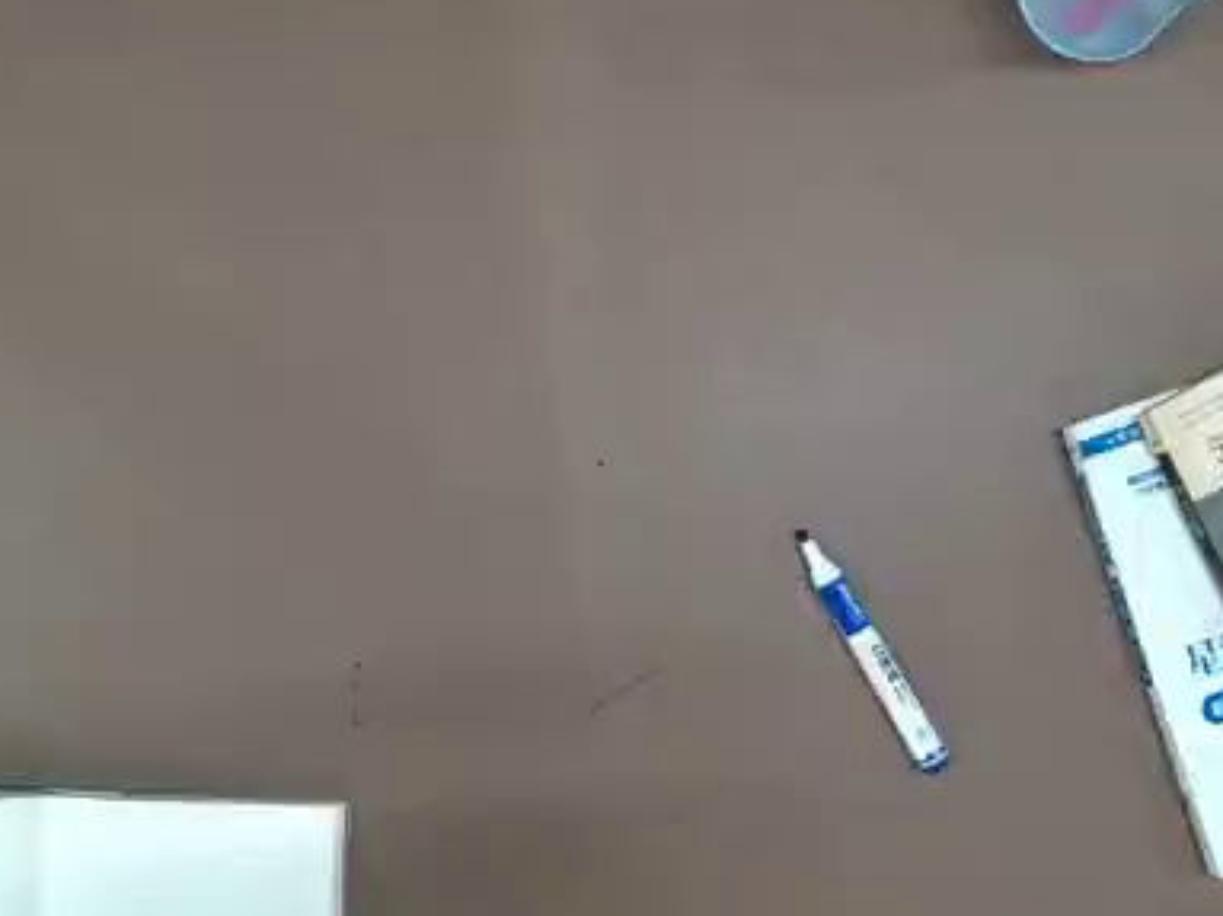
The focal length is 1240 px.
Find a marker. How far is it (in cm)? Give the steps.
Pixel: (895, 694)
Edges: (802, 532), (938, 770)
Apparent size = √((938 − 802)² + (770 − 532)²) = 274 px
Real size ≈ 13.6 cm
Depth = focal length × real size ÷ apparent size = 1240 × 13.6 ÷ 274 = 61.5 cm
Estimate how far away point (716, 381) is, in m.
0.619
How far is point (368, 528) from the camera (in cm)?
61.5
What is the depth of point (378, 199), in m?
0.616
